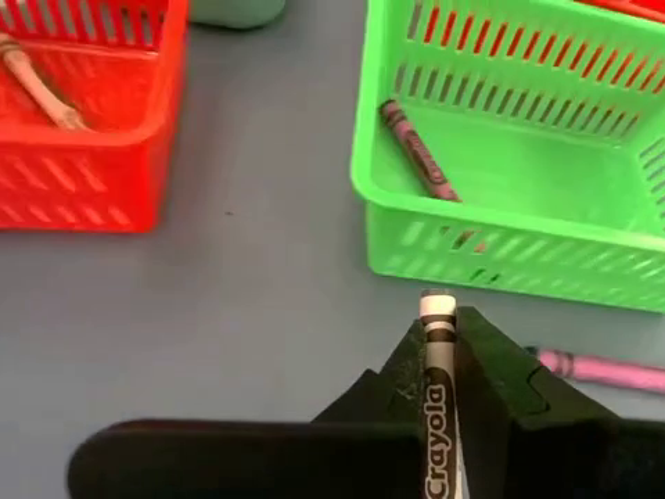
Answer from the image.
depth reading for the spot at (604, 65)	176mm
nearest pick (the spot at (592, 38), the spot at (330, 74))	the spot at (592, 38)
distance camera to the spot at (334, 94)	199mm
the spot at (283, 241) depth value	159mm
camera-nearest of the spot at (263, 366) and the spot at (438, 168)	the spot at (263, 366)
